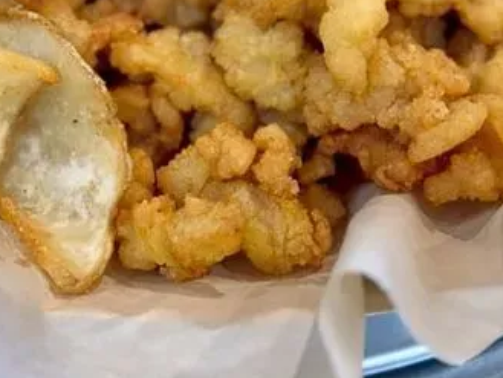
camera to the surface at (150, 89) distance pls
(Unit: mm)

441 mm

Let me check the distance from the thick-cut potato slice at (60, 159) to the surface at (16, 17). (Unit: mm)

36 mm

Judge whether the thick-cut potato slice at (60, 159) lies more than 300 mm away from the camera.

Yes

